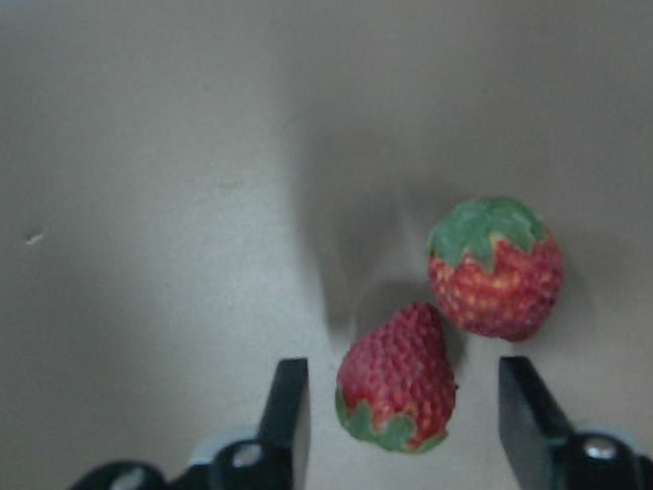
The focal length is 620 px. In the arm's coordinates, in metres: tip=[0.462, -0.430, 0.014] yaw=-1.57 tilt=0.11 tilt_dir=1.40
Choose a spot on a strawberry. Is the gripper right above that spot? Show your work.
Strawberry: pixel (397, 386)
Where the gripper would land: (403, 394)
Error right in the picture ≈ -0.001 m
Error up in the picture ≈ 0.008 m
Picture right, in the arm's axes = (cos(yaw), sin(yaw)) = (cos(-1.57), sin(-1.57)) = (0.001, -1.000)
Picture up, in the arm's axes = (-sin(yaw), cos(yaw)) = (1.000, 0.001)
Move = error right × picture right + error up × picture up = -0.001 × (0.001, -1.000) + 0.008 × (1.000, 0.001) = (0.008, 0.001) m
New position = tip + move = (0.462, -0.430) + (0.008, 0.001) = (0.470, -0.429) m
Distance to move = √(0.008² + 0.001²) = 0.008 m
Lined up (within 0.02 m)? 0.008 < 0.02, so yes
